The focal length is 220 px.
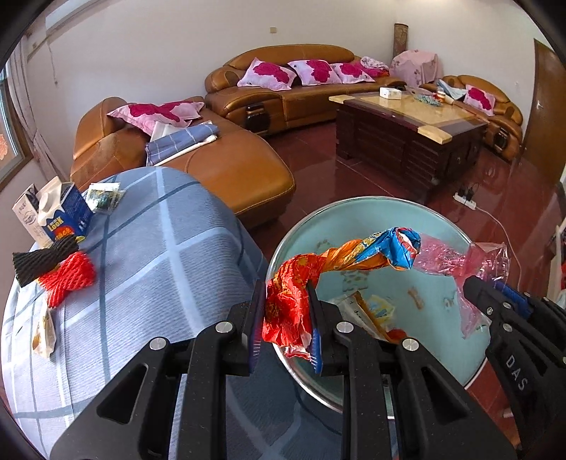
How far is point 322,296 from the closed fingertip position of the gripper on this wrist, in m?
0.198

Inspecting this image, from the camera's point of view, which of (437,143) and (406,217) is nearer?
(406,217)

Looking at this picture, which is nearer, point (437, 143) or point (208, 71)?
point (437, 143)

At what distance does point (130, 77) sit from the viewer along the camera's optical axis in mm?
1396

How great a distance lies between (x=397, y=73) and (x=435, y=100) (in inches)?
84.66

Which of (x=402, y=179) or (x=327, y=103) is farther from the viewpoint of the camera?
(x=327, y=103)

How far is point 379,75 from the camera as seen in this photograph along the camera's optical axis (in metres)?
1.985

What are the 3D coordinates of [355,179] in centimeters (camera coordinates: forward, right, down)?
(127.3, 44.6, -32.6)

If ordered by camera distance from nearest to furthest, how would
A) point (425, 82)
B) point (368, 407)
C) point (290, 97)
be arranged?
point (368, 407)
point (290, 97)
point (425, 82)

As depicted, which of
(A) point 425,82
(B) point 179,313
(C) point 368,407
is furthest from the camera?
(A) point 425,82

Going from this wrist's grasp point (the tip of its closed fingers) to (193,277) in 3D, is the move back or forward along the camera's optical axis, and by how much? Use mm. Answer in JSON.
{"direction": "forward", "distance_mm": 35}

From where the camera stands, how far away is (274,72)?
166.0 centimetres

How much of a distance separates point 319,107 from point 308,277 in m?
2.023

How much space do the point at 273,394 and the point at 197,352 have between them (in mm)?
135

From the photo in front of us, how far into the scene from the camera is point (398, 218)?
9.08 inches

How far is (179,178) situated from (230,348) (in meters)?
0.274

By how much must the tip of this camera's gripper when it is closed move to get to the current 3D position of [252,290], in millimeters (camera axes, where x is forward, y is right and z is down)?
(57, -27, 16)

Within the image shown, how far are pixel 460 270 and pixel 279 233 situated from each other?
0.923 m

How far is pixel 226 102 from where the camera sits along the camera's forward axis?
1.460m

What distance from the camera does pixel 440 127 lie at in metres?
0.804

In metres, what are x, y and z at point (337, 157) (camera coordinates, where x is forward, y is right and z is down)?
(1.468, 0.385, -0.534)

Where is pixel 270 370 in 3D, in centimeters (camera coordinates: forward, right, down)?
(16.4, -1.2, 12.0)

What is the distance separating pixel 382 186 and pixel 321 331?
1.303 meters

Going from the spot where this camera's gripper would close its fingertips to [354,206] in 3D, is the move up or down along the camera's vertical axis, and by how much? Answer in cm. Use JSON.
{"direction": "up", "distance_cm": 6.3}

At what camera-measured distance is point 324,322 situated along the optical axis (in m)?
0.081

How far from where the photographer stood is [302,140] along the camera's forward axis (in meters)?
1.709

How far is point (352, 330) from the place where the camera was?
2.89 inches
